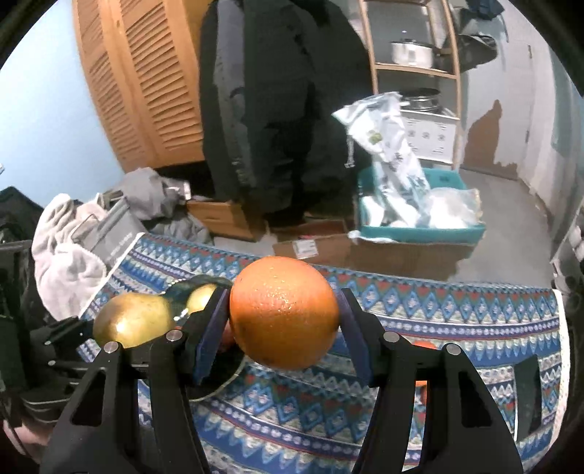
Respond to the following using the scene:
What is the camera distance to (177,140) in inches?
29.42

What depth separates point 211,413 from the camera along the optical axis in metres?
0.25

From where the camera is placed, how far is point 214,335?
0.09 meters

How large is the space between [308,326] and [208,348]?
4.6 cm

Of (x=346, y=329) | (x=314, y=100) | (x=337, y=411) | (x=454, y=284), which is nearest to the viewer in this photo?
(x=346, y=329)

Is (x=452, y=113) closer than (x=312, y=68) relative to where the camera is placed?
No

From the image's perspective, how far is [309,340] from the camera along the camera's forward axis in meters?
0.10

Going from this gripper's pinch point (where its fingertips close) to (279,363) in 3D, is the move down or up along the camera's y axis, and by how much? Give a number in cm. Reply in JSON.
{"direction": "down", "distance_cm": 2.6}

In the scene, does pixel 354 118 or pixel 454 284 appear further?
pixel 354 118

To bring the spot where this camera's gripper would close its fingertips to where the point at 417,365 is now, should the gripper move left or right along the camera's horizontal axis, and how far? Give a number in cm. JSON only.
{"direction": "right", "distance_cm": 4.5}

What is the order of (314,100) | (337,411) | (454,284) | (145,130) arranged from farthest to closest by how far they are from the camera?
(145,130) → (314,100) → (454,284) → (337,411)

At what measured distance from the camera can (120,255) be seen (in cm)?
55.4

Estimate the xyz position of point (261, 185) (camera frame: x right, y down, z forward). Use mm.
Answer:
(-58, -137, 600)

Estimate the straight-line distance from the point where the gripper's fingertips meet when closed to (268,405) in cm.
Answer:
21.0

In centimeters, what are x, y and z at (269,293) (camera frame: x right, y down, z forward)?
(-0.6, 2.7, 10.1)

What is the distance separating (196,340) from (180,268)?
18.05 inches

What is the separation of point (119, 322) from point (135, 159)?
1.08 m

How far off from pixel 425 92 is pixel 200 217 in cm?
109.9

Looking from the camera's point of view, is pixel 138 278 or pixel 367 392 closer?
pixel 367 392

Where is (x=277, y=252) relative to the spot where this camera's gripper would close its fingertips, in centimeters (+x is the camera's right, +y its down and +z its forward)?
(-1.7, 2.2, 66.8)

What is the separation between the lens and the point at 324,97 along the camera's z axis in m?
0.47

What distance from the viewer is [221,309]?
100 mm

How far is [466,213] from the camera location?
424mm

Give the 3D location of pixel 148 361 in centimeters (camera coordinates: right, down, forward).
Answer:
(-4.9, 4.6, 6.2)

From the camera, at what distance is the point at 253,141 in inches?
20.67

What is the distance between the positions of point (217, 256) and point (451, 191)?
57.3cm

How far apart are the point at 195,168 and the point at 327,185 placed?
0.69 m
